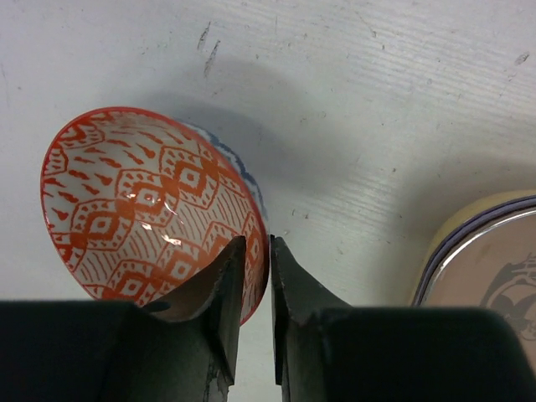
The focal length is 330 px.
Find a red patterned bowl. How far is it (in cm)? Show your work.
Pixel: (144, 203)
Endpoints: (41, 190), (264, 228)
Size in the image = √((264 - 41)² + (228 - 190)²) = 226 px
Real size ≈ 10.9 cm
Depth = focal length × real size / size in the image = 330 × 10.9 / 226 = 15.9 cm
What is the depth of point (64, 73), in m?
0.182
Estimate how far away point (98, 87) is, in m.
0.182
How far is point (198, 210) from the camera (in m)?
0.175
